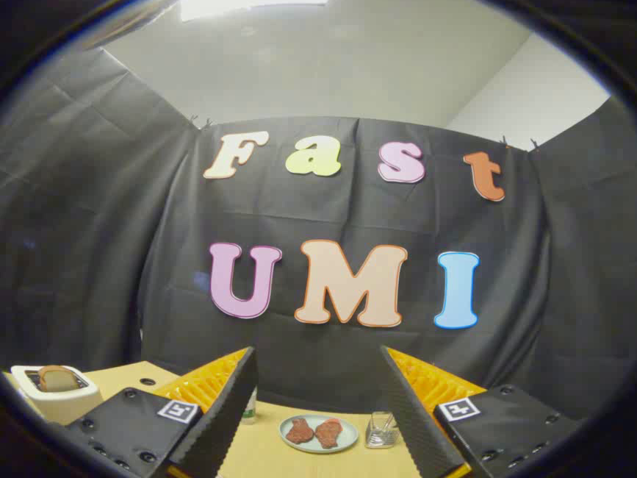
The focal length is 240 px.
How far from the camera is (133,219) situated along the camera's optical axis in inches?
31.82

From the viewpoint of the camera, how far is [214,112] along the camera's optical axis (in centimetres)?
177.6

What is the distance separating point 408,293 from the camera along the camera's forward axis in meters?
0.723

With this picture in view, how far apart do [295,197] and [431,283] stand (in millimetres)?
601

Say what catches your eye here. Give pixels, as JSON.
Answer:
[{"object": "cream toaster", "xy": [56, 396]}, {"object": "small bottle", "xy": [249, 406]}, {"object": "pale blue plate", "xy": [314, 446]}, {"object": "clear glass", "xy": [382, 431]}]

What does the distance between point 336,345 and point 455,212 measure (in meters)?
0.688

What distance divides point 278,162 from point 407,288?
0.765 metres

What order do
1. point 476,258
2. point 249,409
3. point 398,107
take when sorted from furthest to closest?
1. point 398,107
2. point 476,258
3. point 249,409

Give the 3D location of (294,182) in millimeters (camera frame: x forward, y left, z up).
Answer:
(921, 92, 254)

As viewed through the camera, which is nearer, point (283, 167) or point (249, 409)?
point (249, 409)

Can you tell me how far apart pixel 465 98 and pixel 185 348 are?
296.7 centimetres

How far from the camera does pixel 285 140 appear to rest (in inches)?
40.49

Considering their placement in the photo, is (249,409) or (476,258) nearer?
(249,409)

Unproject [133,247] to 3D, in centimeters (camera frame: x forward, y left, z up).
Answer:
(79.6, 78.0, -2.0)

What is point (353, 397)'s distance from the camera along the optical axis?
64.5cm

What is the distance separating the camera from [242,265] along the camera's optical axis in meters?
0.828

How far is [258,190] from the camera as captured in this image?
3.067 ft

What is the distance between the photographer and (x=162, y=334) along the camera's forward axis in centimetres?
76.8
